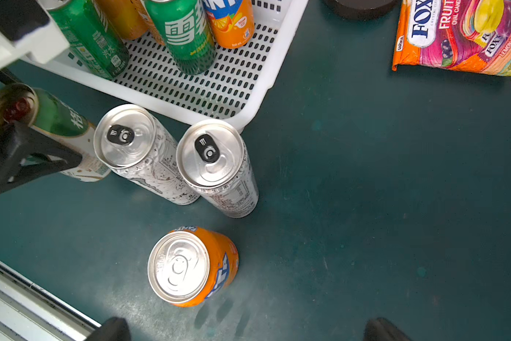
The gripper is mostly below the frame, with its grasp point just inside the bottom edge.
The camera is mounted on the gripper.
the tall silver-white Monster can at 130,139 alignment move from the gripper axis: left: 9.4 centimeters and up: 3.5 centimeters
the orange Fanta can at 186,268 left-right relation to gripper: left
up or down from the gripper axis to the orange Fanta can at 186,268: down
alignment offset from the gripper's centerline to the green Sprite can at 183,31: left: 7.3 centimeters and up: 11.9 centimeters
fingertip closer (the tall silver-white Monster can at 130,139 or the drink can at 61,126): the tall silver-white Monster can
